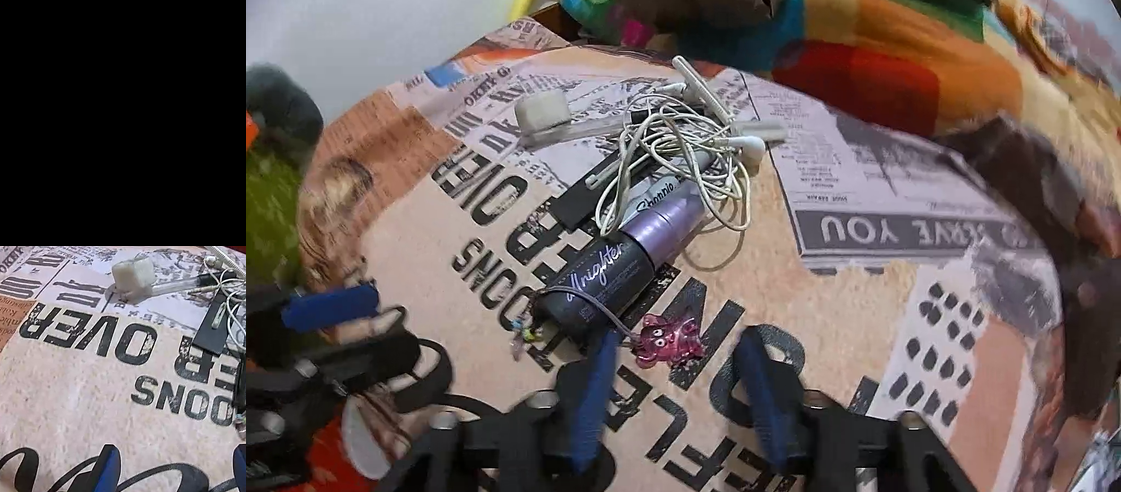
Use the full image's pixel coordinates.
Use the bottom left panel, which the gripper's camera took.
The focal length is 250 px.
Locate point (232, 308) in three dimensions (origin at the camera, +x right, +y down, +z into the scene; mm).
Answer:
(96, -56, 204)

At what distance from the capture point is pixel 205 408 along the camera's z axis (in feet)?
0.533

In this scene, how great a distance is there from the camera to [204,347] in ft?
0.619

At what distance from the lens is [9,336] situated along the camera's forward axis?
207 millimetres

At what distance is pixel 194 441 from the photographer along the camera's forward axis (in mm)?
150

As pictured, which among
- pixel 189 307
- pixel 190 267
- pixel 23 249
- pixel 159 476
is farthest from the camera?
pixel 23 249

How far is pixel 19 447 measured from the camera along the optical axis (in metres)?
0.152

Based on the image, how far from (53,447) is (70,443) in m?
0.012

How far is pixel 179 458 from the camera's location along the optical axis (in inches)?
5.70

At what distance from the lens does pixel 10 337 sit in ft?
0.675

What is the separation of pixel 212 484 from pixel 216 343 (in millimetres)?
110

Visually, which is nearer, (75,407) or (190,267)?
(75,407)

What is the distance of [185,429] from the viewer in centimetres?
15.5

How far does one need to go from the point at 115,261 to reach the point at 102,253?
0.027m

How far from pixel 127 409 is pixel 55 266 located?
19.5cm

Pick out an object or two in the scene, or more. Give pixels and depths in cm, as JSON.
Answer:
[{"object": "newspaper-print beige cushion", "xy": [55, 390], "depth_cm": 17.5}]

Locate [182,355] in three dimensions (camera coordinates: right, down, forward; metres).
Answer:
(0.045, -0.011, 0.187)

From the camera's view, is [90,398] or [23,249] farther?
[23,249]
